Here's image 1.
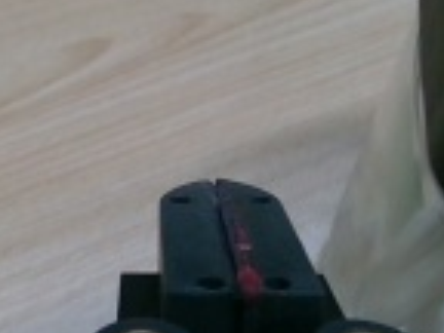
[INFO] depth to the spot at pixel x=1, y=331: 13.8 cm.
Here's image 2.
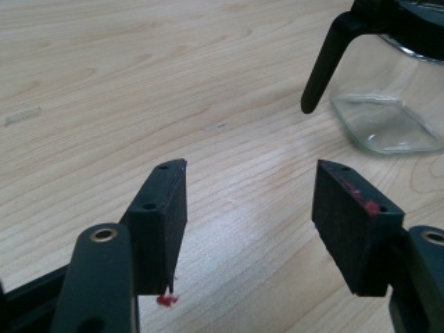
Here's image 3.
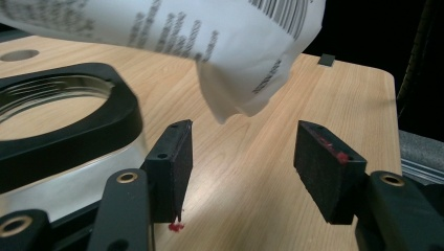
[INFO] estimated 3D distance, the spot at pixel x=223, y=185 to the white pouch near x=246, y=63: 10.2 cm.
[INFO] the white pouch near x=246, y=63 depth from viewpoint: 9.6 cm.
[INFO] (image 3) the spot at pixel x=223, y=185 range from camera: 16.8 cm.
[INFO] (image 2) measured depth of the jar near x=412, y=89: 18.6 cm.
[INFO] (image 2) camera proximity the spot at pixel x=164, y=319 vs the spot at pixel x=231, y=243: The spot at pixel x=164, y=319.
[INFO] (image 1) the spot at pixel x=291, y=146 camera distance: 19.1 cm.
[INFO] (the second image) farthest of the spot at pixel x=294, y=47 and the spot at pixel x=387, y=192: The spot at pixel x=294, y=47.
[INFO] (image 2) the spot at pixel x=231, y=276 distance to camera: 13.2 cm.
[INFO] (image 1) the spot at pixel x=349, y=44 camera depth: 23.0 cm.
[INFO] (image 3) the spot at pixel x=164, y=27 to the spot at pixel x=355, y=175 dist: 8.0 cm.
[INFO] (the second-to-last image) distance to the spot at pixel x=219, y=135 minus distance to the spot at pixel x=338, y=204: 11.2 cm.
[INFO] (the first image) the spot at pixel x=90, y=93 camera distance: 19.5 cm.
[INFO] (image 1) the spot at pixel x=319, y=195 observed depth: 17.9 cm.
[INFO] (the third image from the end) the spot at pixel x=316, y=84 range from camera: 21.3 cm.
